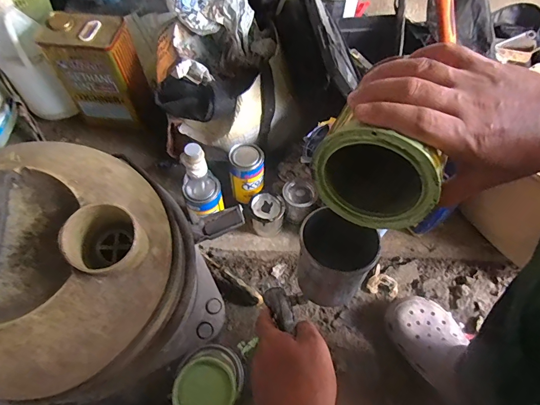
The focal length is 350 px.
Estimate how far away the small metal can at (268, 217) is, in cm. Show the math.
Edges: (266, 192), (266, 237)
Actual size ≈ 9.4 cm
Apparent size = 237 - 192 = 45 px
Depth = focal length · actual size / apparent size = 350 · 9.4 / 45 = 73.1 cm
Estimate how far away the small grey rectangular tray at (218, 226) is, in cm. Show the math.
Edges: (192, 232), (243, 214)
Actual size ≈ 8.6 cm
Apparent size = √((243 - 192)² + (232 - 214)²) = 54 px
Depth = focal length · actual size / apparent size = 350 · 8.6 / 54 = 55.7 cm
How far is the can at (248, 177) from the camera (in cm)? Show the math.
Edges: (246, 144), (246, 204)
Actual size ≈ 12.7 cm
Apparent size = 204 - 144 = 60 px
Depth = focal length · actual size / apparent size = 350 · 12.7 / 60 = 74.1 cm
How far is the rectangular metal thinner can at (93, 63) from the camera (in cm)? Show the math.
Edges: (51, 13), (164, 125)
Actual size ≈ 37.0 cm
Apparent size = √((164 - 51)² + (125 - 13)²) = 159 px
Depth = focal length · actual size / apparent size = 350 · 37.0 / 159 = 81.4 cm
